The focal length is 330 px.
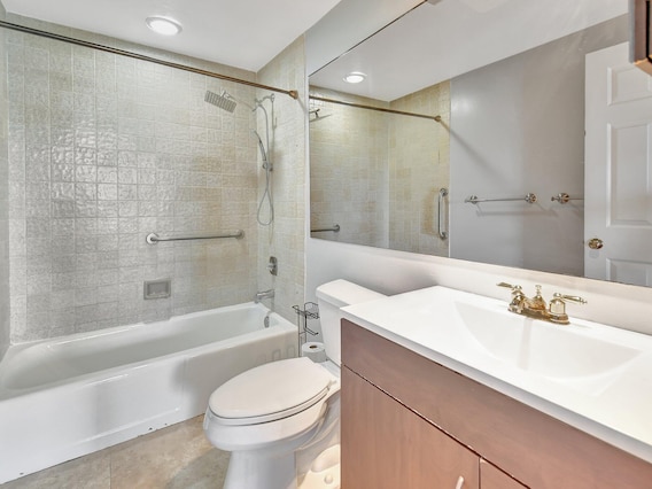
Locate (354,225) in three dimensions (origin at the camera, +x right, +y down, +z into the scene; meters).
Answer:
(0.16, -0.11, 1.86)

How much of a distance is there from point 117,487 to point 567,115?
223 centimetres

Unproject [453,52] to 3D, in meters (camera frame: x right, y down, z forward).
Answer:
(0.51, -0.76, 1.28)

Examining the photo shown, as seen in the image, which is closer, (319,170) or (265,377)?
(265,377)

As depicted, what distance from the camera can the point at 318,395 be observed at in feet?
4.28

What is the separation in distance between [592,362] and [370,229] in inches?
44.3

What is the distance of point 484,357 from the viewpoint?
0.66m

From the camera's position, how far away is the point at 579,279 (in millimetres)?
897

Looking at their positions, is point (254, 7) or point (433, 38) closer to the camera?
point (433, 38)

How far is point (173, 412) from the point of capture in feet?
6.27

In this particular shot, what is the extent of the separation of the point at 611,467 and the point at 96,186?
106 inches

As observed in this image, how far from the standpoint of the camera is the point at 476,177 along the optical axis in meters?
1.21

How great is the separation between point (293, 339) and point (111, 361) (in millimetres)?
1198

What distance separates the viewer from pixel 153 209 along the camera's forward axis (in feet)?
7.90

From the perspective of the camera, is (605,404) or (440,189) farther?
(440,189)

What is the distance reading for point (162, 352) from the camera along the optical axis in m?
2.41

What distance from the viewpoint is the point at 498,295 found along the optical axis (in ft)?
3.54

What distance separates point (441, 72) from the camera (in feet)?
4.36

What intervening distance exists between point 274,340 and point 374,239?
1055 millimetres

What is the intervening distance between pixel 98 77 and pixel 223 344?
1899 mm

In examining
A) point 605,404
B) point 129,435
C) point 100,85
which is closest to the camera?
point 605,404

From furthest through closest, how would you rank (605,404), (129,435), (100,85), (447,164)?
(100,85)
(129,435)
(447,164)
(605,404)

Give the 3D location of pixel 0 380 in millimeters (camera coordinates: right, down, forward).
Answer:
(-1615, 678, 1715)
